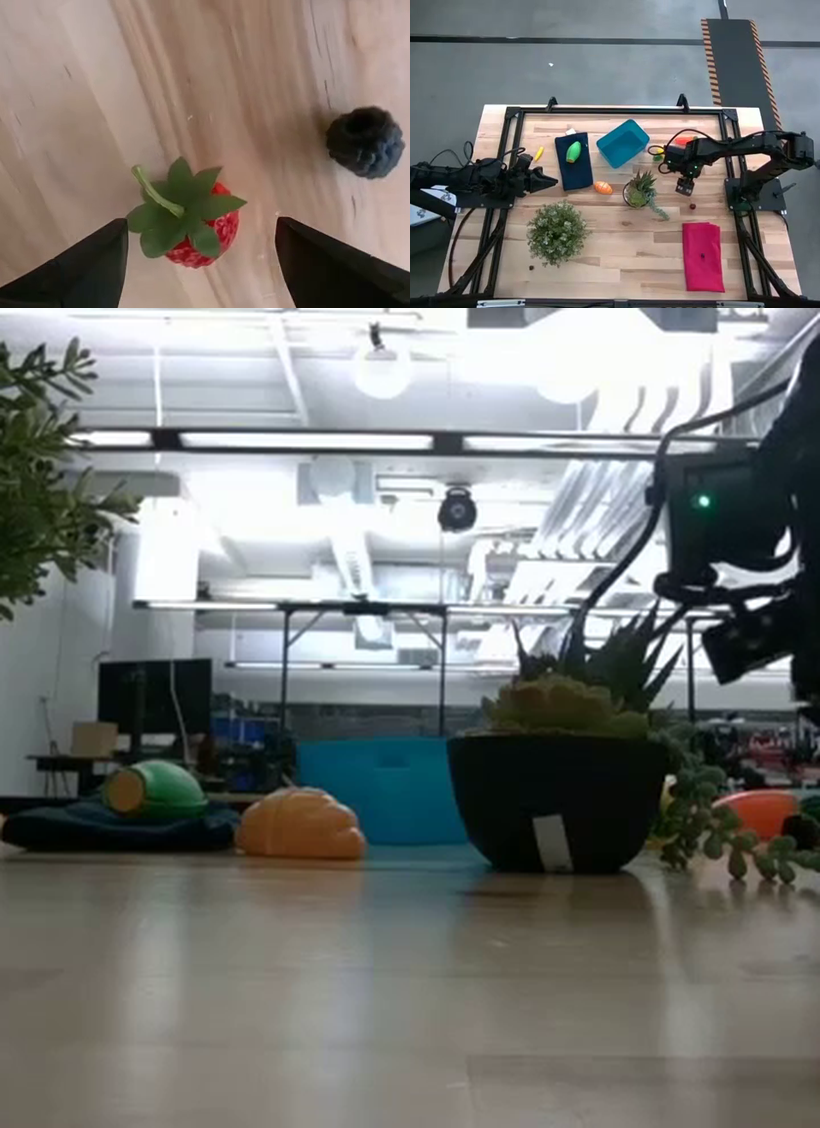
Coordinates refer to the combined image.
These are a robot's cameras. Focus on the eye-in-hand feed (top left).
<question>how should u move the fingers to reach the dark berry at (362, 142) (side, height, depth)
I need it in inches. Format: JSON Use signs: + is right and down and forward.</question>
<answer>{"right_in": 2.0, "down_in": -1.2, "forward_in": 0.2}</answer>
